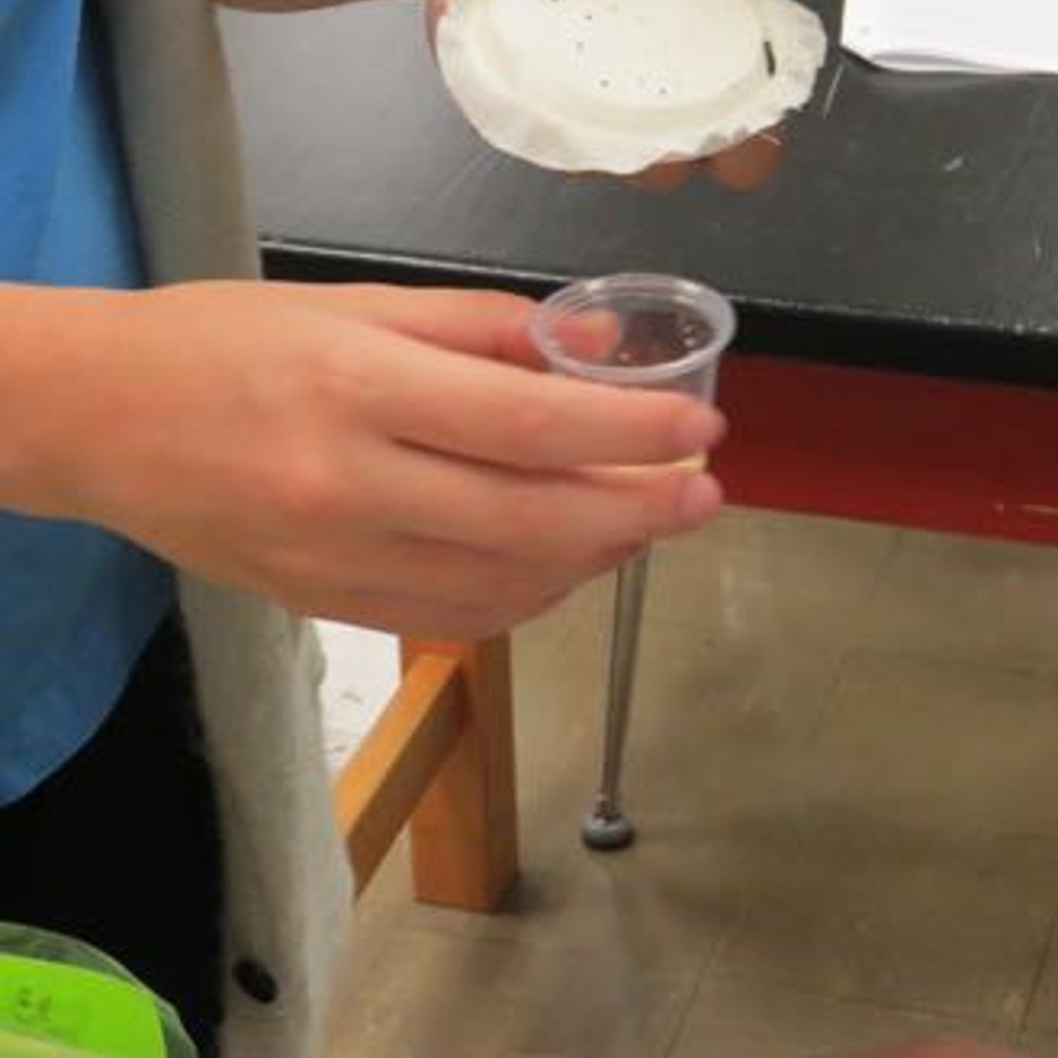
Query: Is the clear plastic cup at (638, 332) less than 2300 millimeters away from where the picture was taken?
[a] Yes [b] No
Result: [a]
Query: What is the Euclidean distance between the clear plastic cup at (638, 332) and the spot at pixel (114, 223)?
[a] 89 millimeters [b] 178 millimeters
Result: [b]
Query: Camera distance of the spot at pixel (934, 133)?
[a] 1344 millimeters [b] 2200 millimeters
Result: [a]
Query: Does the camera see the spot at pixel (114, 223) at a greater distance than the spot at pixel (40, 310)?
[a] Yes [b] No
Result: [a]
